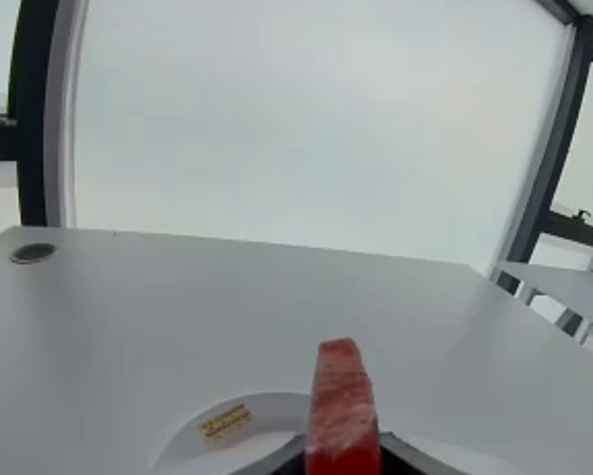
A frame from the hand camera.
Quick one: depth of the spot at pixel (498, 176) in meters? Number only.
1.03

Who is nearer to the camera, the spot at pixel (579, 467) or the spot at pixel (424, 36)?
spot at pixel (579, 467)

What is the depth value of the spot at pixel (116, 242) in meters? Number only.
0.45

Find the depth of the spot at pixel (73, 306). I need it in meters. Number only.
0.29

